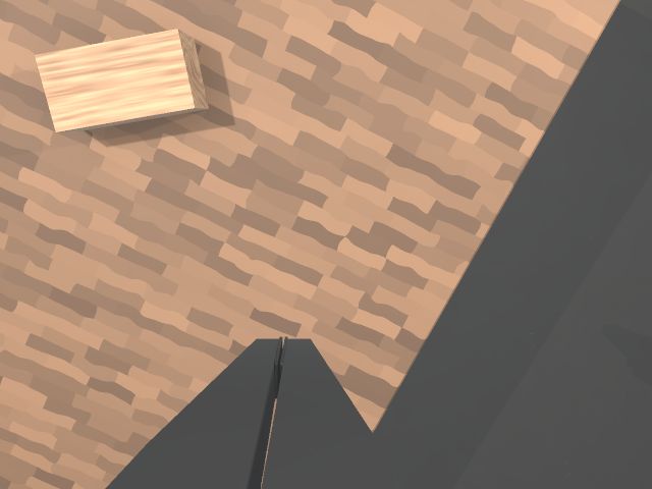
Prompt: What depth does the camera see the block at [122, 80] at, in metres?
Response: 0.354 m

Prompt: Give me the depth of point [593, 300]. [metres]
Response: 1.173 m

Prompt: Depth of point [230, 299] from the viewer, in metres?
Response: 0.431 m

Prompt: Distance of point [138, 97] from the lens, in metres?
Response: 0.357 m

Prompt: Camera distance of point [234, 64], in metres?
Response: 0.390 m

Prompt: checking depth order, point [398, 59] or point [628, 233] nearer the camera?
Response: point [398, 59]

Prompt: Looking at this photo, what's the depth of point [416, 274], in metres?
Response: 0.424 m

